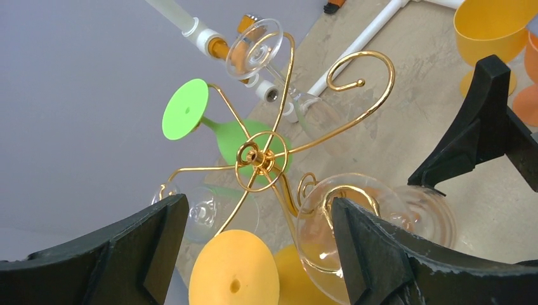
1. I need the approach-axis distance from the fingertips to the yellow cup at (x=490, y=20). A rough figure will do.
30 cm
2. How far to the side of the end effector does the yellow cup at (x=490, y=20) lie? A rough figure will do.
right by 30 cm
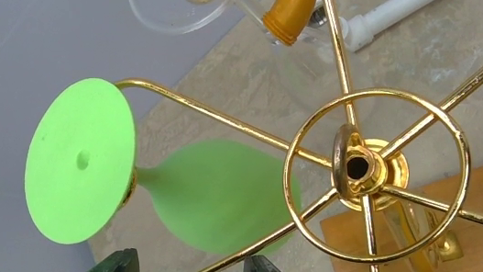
3. I need the approach-axis distance from the fingertips to the white pipe at (x=378, y=19). A rough figure will do.
33 cm
4. How far to the side of the end effector does the white pipe at (x=378, y=19) lie? A rough figure will do.
right by 19 cm
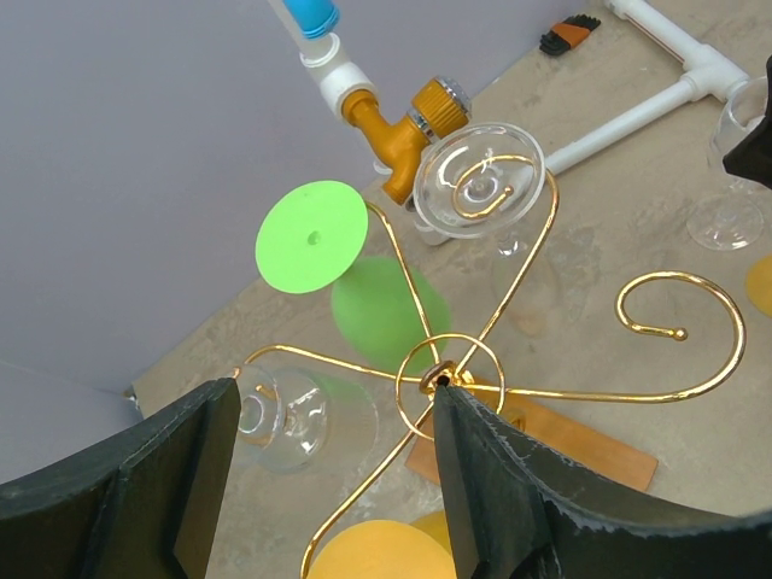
5. I need the approach-axis distance from the fingertips to the orange tap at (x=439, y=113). A rough figure will do.
24 cm
6. How far to the side of the end effector does the orange tap lie? A rough figure will do.
right by 6 cm
